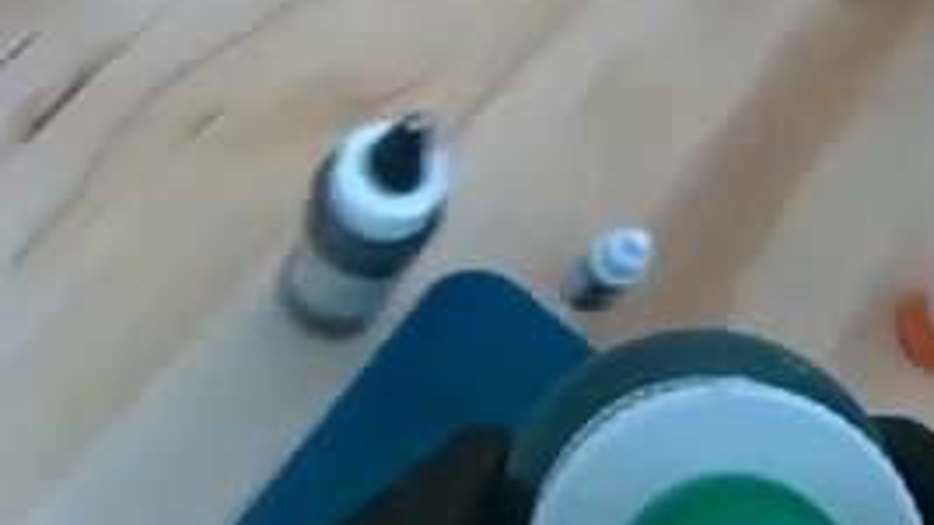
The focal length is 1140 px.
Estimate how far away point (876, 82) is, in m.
0.485
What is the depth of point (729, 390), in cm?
8.4
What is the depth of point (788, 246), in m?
0.439
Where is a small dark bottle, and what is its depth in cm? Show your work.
Location: (383, 176)
Edges: (313, 195), (422, 250)
Size in pixels = √((422 − 313)² + (250 − 195)²) = 122 px
True size ≈ 3.1 cm
Depth = focal length × true size ÷ size in pixels = 1140 × 3.1 ÷ 122 = 29.0 cm
